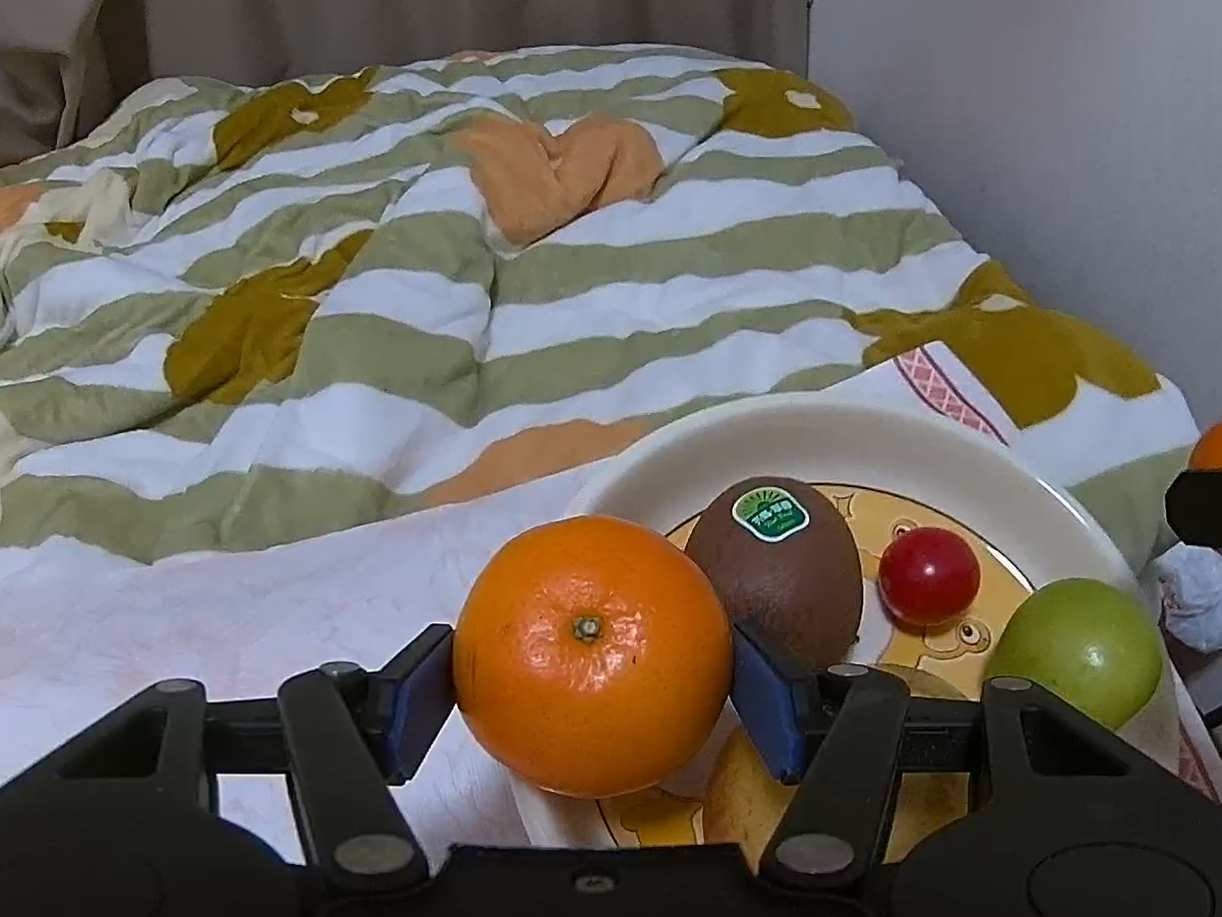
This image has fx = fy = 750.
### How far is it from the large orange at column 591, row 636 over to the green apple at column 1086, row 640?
roughly 139 mm

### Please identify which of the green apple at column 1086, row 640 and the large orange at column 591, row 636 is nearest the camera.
The large orange is closer.

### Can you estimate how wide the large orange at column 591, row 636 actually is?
52 mm wide.

